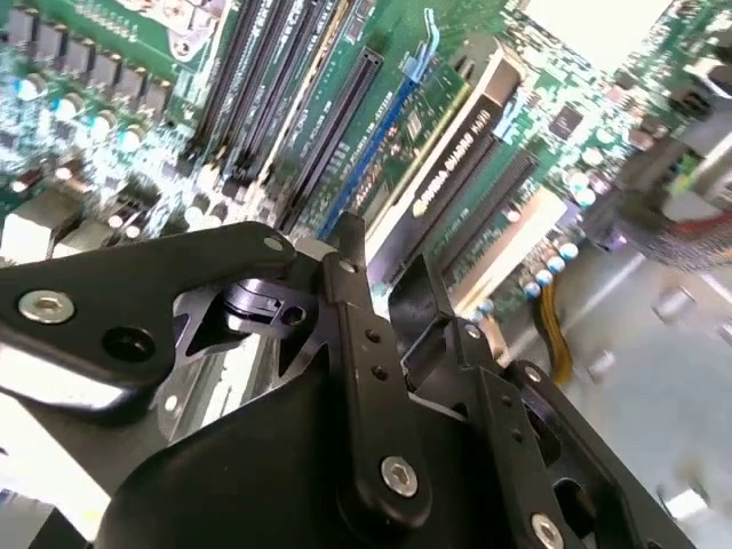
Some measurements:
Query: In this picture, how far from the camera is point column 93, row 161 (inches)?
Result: Around 8.0 inches.
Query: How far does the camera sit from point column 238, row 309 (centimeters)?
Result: Approximately 10.4 centimeters.
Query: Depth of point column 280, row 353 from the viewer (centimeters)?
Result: I'd say 11.3 centimeters.
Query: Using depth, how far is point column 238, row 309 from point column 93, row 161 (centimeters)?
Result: Estimated: 15.0 centimeters.
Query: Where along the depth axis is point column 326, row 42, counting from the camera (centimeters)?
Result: Depth: 17.8 centimeters.
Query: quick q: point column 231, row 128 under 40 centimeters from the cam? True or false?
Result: True
